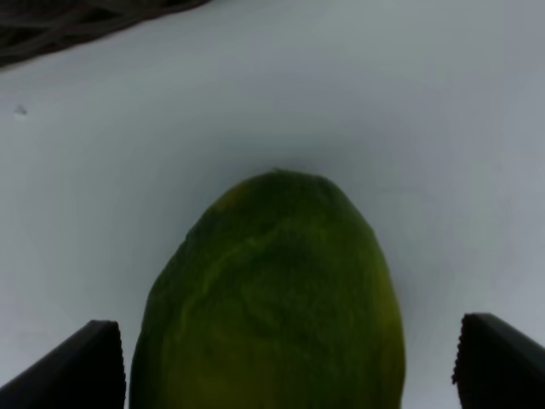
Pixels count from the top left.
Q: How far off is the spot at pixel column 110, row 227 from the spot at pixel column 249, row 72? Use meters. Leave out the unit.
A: 0.052
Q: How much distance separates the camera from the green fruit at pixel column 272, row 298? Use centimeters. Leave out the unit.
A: 9.8
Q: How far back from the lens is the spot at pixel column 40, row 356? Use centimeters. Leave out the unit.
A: 13.2
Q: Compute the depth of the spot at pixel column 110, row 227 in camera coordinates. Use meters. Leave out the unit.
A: 0.130
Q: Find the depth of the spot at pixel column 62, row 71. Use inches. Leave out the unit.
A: 5.1
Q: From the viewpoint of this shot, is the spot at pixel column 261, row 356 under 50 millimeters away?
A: no
